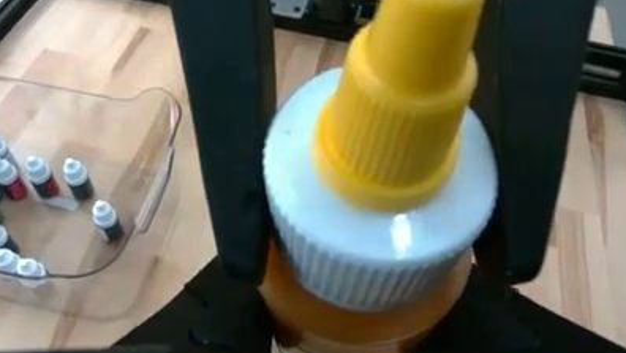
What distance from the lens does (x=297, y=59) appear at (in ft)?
1.952

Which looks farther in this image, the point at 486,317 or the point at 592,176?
the point at 592,176

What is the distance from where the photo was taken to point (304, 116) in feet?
0.192

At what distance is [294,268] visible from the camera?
6.1 centimetres

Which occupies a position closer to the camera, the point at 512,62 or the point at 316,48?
the point at 512,62

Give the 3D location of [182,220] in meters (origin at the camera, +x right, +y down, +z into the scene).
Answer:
(-0.118, 0.040, 0.461)

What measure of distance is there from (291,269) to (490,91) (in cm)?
3.2

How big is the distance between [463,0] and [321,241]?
2.6cm

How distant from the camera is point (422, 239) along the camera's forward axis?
0.052 meters

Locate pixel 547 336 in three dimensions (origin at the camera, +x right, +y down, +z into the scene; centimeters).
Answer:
(2.9, 2.0, 6.5)

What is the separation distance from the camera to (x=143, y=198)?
47.0 centimetres

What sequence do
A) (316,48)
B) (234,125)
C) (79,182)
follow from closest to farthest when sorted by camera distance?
(234,125)
(79,182)
(316,48)

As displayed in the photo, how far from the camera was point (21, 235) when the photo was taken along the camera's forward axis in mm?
436

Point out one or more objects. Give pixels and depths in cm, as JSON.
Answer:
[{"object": "orange-bodied dropper bottle", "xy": [392, 201], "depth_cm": 5.1}]

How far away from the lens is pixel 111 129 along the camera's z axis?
51.2 cm

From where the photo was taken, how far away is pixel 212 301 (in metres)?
0.070

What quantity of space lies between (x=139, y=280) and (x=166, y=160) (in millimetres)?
126

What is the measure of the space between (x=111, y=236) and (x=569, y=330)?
0.418 meters
